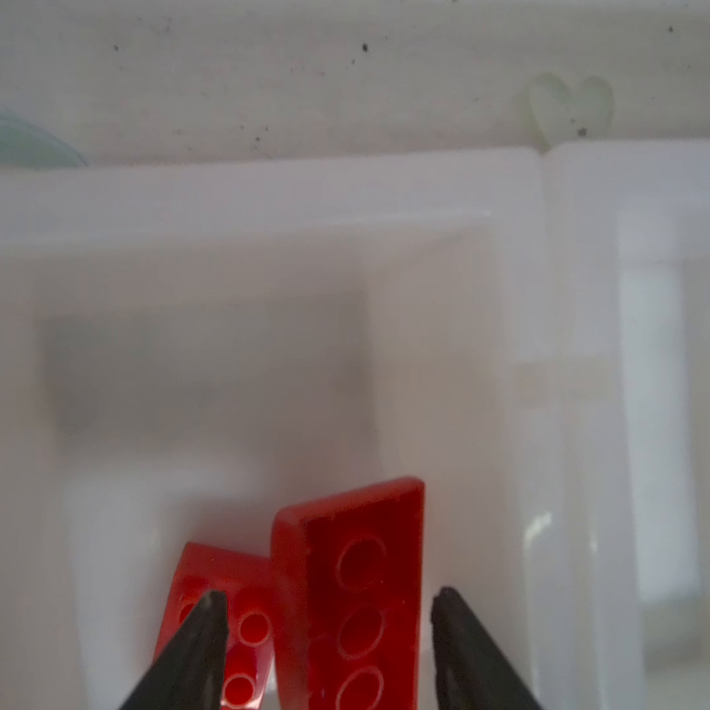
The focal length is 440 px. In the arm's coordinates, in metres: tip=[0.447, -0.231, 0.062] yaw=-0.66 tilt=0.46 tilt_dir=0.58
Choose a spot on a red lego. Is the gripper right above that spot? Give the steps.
Red lego: pixel (344, 543)
Where the gripper would land: (334, 618)
Gap right in the picture: about 0.001 m
Gap up in the picture: about 0.018 m
Picture right, in the arm's axes = (cos(yaw), sin(yaw)) = (cos(-0.66), sin(-0.66)) = (0.790, -0.613)
Picture up, in the arm's axes = (-sin(yaw), cos(yaw)) = (0.613, 0.790)
Move = gap right * picture right + gap up * picture up = 0.001 * (0.790, -0.613) + 0.018 * (0.613, 0.790) = (0.012, 0.014) m
New position = tip + move = (0.447, -0.231) + (0.012, 0.014) = (0.459, -0.217) m
Length of the move = sqrt(0.012^2 + 0.014^2) = 0.018 m
Lined up (within 0.02 m)? 0.018 < 0.02, so yes
